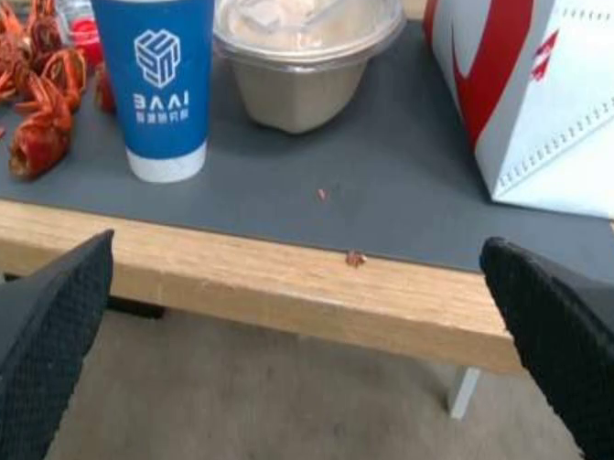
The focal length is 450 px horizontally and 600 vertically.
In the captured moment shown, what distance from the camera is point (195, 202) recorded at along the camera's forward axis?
0.285 metres

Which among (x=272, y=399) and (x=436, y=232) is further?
(x=272, y=399)

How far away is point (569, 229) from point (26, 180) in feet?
1.176

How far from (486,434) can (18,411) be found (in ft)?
4.007

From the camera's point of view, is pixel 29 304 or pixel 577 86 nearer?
pixel 29 304

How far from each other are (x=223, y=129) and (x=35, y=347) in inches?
11.46

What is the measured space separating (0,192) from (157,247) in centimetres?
12.0

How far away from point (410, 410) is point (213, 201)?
989mm

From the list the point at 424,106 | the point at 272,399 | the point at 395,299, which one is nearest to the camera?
the point at 395,299

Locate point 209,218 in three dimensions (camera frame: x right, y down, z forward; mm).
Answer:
(-63, -6, 276)

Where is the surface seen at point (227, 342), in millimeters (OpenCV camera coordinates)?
(-226, 236, 1225)

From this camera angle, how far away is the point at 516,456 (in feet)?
3.649

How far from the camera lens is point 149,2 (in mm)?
237

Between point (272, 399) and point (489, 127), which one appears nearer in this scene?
point (489, 127)

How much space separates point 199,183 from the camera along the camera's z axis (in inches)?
11.85

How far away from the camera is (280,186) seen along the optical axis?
307mm

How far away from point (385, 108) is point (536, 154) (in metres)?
0.142

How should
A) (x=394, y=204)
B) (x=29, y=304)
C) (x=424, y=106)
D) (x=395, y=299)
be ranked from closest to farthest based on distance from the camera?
(x=29, y=304)
(x=395, y=299)
(x=394, y=204)
(x=424, y=106)

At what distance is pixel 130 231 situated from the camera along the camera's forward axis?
260 mm

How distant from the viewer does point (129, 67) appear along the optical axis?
0.257 metres

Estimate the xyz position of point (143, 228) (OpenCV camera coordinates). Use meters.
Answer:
(-0.101, -0.001, 0.264)

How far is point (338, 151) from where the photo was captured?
344mm

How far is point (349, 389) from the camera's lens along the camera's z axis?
3.860 ft
